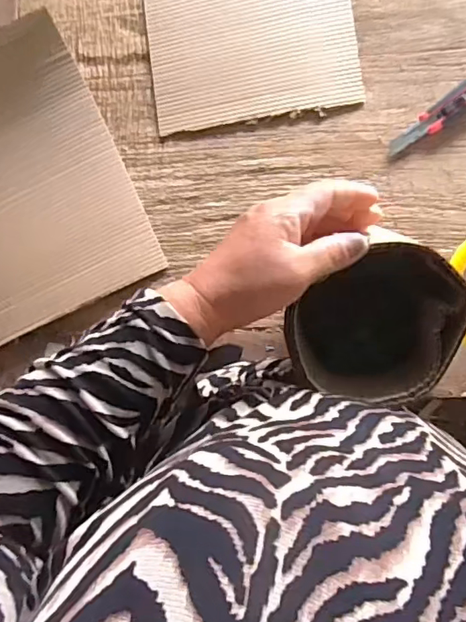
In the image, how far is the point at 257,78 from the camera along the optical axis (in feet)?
2.324

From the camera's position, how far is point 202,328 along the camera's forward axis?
314mm

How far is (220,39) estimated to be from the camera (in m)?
0.721

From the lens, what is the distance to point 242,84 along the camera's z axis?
2.338ft

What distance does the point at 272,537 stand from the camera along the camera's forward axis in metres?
0.178

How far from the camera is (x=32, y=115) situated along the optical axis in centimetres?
72.6

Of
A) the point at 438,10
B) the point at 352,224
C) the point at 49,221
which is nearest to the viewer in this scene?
the point at 352,224

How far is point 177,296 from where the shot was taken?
31.5cm

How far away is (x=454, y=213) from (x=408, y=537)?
21.65 inches

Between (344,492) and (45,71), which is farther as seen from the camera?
(45,71)

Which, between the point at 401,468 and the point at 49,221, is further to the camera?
the point at 49,221

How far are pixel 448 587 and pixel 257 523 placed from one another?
7.1 centimetres

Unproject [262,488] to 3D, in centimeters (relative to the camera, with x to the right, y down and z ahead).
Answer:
(1.1, 6.6, 19.6)

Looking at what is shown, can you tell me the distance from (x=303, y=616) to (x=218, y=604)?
0.026 metres

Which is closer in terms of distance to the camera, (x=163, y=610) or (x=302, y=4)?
(x=163, y=610)

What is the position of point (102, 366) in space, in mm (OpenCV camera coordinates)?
(-78, 33, 305)

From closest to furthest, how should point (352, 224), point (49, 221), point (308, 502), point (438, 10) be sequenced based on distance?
point (308, 502) → point (352, 224) → point (438, 10) → point (49, 221)

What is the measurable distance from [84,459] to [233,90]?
0.581 m

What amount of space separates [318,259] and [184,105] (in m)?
0.496

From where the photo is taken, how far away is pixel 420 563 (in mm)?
192

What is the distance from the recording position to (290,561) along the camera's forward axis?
0.570 ft

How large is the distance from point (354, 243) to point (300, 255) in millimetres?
40

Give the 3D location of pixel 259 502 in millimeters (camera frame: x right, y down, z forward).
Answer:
(10, 69, 189)
